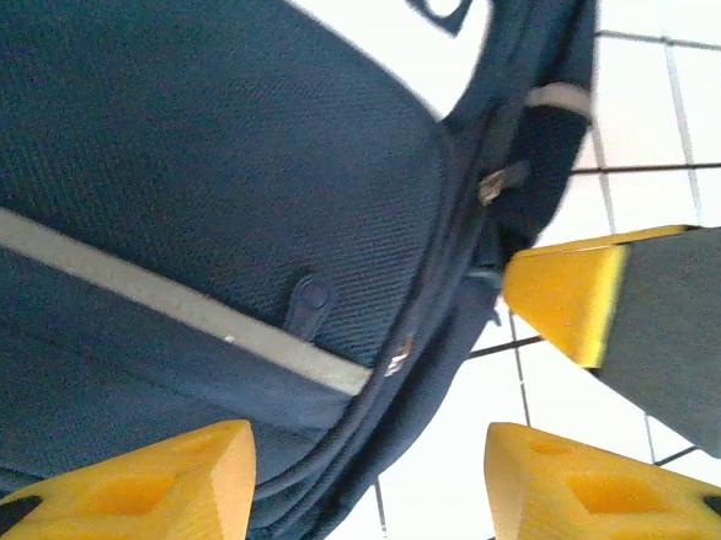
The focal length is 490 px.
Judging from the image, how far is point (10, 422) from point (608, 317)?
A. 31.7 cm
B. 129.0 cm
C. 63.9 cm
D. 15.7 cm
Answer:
D
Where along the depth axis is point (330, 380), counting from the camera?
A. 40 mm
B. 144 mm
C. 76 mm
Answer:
B
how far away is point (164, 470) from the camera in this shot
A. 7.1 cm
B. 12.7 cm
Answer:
A
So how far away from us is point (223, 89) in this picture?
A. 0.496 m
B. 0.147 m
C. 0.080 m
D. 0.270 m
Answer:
B
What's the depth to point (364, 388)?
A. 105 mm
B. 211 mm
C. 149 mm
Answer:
C
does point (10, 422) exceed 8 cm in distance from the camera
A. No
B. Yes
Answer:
B
